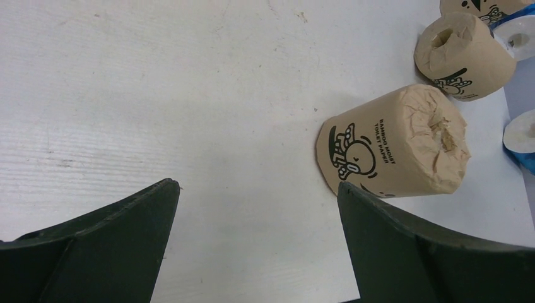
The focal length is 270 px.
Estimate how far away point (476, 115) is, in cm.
54.1
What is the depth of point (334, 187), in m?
0.31
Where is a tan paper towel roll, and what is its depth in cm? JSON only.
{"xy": [390, 145], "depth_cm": 23.3}
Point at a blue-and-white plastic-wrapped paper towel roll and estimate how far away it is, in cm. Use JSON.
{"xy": [518, 135], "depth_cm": 55.2}
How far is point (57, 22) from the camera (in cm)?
21.9
